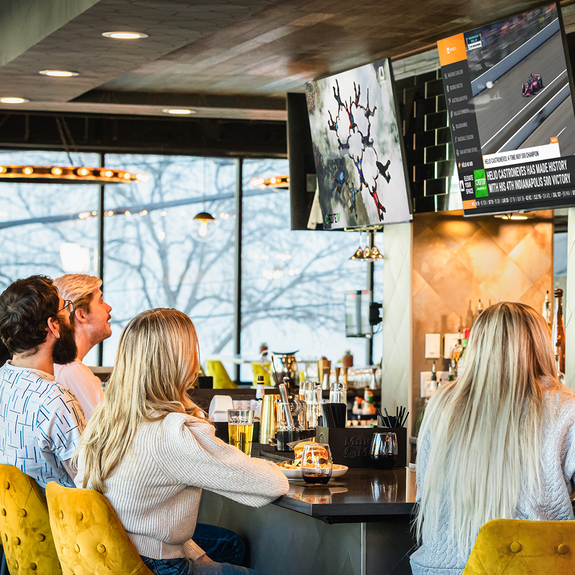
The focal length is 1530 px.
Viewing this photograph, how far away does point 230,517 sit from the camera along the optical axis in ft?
19.6

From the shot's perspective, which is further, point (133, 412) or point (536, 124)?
point (536, 124)

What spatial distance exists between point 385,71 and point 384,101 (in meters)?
0.18

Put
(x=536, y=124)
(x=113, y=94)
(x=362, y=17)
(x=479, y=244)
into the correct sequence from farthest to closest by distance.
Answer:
1. (x=113, y=94)
2. (x=479, y=244)
3. (x=362, y=17)
4. (x=536, y=124)

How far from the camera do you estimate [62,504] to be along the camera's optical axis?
394cm

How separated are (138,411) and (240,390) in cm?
383

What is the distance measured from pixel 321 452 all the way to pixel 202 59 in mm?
6174

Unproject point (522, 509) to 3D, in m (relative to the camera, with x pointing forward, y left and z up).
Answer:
(3.75, -0.58, -0.54)

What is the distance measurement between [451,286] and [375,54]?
152 cm

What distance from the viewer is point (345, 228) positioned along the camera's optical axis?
388 inches

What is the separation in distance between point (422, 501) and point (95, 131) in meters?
10.0

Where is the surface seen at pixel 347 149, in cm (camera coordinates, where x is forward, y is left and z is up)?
(895, -35, 81)

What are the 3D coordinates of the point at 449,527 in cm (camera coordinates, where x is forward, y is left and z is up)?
(385, -41, -61)

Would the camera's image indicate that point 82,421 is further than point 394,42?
No

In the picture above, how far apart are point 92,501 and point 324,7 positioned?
4.02 metres

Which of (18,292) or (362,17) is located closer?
(18,292)

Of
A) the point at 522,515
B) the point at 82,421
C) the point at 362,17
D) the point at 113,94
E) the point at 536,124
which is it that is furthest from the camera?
the point at 113,94

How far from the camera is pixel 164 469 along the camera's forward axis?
4011 millimetres

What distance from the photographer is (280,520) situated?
208 inches

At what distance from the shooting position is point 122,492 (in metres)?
4.04

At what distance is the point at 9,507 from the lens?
442 centimetres

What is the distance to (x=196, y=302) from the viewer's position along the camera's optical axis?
1794 cm

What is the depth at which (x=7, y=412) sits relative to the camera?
4.94 m
